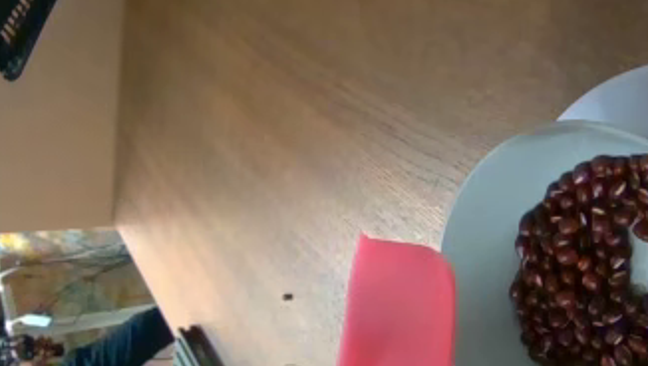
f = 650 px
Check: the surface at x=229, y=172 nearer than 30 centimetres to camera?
no

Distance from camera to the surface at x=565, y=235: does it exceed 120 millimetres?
yes

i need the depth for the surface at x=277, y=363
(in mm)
Looks like 555 millimetres.

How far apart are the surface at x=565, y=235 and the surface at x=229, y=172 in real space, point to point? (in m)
Roughly 0.424 metres in a straight line.

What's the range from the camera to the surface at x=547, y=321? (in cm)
Approximately 23.9 centimetres.

